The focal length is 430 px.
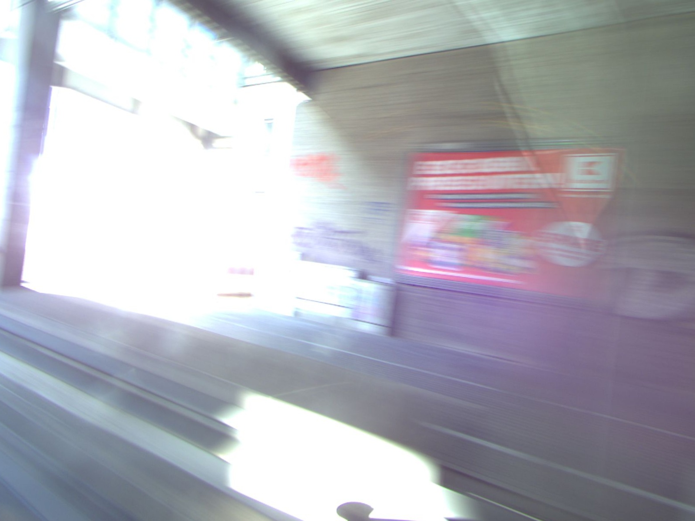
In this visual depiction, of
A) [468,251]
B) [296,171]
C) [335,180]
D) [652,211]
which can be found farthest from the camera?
[296,171]

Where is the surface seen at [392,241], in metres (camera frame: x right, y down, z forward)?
(1.00, -0.39, 9.38)

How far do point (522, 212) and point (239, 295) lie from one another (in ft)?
23.8

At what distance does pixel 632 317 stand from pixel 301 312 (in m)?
8.56

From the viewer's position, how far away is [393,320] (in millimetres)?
9075

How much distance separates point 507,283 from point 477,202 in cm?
164

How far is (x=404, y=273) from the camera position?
9.04 meters

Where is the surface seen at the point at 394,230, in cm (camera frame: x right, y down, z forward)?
(103, -62, 939)

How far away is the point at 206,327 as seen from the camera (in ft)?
24.3

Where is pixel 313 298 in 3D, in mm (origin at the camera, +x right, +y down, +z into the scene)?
(-770, 850, 9812)

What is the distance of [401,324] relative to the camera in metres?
8.99

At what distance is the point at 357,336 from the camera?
27.3 feet

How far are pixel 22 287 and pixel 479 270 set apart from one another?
7.14m

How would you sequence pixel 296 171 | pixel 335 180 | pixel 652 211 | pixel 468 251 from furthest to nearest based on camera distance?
pixel 296 171 → pixel 335 180 → pixel 468 251 → pixel 652 211

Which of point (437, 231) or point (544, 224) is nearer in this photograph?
point (544, 224)

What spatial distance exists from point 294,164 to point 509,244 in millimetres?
5730

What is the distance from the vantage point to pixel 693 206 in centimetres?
665

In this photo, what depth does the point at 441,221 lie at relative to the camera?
8717mm

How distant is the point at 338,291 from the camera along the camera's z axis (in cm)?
943

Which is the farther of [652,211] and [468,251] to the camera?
[468,251]

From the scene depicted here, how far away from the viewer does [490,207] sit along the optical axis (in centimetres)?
821

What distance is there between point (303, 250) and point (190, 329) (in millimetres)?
4079

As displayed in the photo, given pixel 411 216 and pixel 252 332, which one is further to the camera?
pixel 411 216
